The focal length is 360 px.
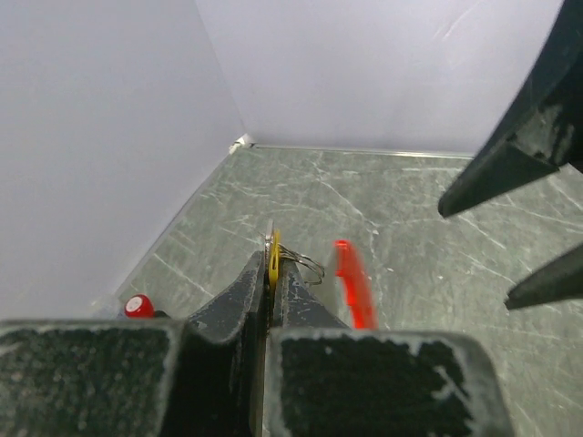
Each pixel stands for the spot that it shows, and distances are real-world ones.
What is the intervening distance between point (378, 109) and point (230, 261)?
1.315 feet

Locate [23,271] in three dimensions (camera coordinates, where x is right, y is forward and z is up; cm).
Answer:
(-37.8, 49.9, -7.2)

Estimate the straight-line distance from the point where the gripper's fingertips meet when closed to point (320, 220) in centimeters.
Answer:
46.6

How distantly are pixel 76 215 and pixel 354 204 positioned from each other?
1.481 ft

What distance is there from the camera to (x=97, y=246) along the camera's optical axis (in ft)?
1.967

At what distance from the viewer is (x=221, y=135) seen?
82.4cm

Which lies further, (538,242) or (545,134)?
(538,242)

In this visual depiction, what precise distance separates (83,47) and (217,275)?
396 mm

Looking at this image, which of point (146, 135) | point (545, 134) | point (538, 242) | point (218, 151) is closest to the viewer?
point (545, 134)

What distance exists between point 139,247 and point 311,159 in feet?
1.241

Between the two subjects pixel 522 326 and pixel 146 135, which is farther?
pixel 146 135

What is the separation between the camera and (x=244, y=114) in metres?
0.845

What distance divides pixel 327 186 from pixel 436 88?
0.251 m

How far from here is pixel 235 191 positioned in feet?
2.395

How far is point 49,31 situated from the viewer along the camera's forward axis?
1.559ft

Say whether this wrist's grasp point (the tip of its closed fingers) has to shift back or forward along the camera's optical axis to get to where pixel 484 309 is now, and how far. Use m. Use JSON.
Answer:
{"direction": "forward", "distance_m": 0.285}

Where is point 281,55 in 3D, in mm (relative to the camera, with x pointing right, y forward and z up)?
(-19, 691, 323)

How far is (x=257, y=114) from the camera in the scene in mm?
828

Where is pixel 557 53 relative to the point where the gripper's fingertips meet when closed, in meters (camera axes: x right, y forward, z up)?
(0.116, 0.006, 0.093)

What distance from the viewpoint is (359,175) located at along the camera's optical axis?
0.666m

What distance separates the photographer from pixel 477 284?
45.8cm

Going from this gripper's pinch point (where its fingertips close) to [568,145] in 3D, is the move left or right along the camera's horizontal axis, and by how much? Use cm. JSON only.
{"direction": "right", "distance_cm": 14.2}

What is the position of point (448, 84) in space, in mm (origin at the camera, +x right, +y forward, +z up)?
(266, 596, 230)

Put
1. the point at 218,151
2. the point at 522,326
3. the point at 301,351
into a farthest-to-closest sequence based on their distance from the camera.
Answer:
the point at 218,151 > the point at 522,326 > the point at 301,351

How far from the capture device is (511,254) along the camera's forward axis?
18.65 inches

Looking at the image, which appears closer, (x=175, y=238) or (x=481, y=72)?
(x=481, y=72)

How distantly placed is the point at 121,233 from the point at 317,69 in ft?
1.557
